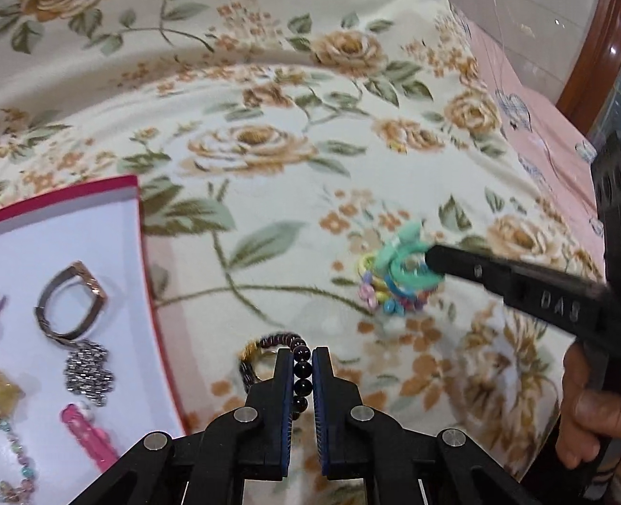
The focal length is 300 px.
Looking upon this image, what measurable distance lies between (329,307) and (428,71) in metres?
0.66

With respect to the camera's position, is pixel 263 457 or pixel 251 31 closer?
pixel 263 457

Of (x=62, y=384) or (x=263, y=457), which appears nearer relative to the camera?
(x=263, y=457)

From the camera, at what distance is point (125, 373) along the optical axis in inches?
5.90

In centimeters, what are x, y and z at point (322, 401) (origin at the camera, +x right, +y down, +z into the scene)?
(0.4, 4.4, 8.0)

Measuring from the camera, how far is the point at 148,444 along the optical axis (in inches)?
2.07

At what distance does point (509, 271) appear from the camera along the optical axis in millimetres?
114

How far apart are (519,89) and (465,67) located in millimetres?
634

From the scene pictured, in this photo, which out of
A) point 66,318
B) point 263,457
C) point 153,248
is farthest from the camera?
point 153,248

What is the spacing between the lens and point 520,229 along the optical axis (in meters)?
0.35

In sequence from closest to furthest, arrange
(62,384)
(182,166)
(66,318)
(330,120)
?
(62,384) < (66,318) < (182,166) < (330,120)

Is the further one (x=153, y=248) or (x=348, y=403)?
(x=153, y=248)

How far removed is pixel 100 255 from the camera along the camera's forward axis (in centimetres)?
20.0

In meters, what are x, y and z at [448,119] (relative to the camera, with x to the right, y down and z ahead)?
(0.317, -0.314, 0.579)

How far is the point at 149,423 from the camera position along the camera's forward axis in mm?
135

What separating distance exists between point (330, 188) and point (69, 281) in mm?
262

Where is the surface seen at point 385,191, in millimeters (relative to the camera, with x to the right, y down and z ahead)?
(85, -70, 323)

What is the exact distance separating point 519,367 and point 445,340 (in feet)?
0.27

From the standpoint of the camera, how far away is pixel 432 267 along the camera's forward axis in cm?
17.6

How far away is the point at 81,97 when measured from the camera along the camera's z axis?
30.8cm

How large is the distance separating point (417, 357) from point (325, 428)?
0.464 feet

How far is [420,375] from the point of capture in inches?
6.93

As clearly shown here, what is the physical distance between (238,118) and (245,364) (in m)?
0.33
